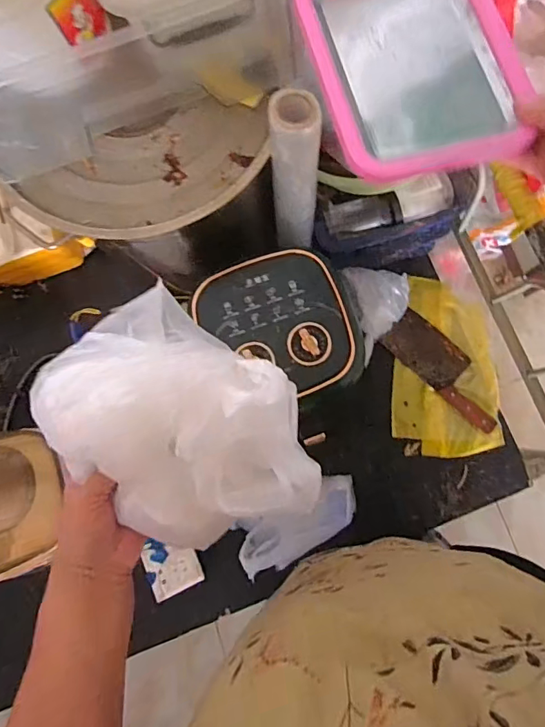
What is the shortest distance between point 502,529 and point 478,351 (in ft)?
2.198

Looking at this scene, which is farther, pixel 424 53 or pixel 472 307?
pixel 472 307

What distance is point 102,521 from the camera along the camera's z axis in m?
0.409

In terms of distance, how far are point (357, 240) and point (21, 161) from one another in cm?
52.2

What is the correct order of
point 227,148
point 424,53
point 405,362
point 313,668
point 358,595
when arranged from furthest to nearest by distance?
1. point 405,362
2. point 227,148
3. point 424,53
4. point 358,595
5. point 313,668

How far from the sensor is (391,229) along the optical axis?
2.611 feet

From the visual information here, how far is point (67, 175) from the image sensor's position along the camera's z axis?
0.610 m

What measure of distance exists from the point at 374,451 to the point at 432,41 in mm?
730

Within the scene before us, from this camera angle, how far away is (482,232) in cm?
98.6

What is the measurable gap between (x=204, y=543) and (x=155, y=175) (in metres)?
0.445

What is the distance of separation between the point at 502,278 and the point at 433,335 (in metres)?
0.600

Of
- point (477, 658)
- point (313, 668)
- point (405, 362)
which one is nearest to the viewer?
point (477, 658)

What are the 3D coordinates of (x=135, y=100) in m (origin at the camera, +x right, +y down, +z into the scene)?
(-0.178, -0.346, 0.587)

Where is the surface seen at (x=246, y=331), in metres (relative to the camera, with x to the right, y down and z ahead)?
(-0.033, -0.050, 0.670)

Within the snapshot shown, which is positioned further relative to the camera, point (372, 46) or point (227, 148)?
point (227, 148)

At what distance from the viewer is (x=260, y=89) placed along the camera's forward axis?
0.586 m

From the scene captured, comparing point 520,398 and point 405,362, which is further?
point 520,398

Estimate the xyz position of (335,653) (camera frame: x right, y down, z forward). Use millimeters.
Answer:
(39, 165, 292)

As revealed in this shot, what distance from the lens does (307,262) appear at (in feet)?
2.213

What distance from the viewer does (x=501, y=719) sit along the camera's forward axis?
212 millimetres

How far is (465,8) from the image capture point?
373 millimetres

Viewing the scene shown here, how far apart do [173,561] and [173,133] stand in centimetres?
70.5

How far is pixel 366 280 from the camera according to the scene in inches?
33.43
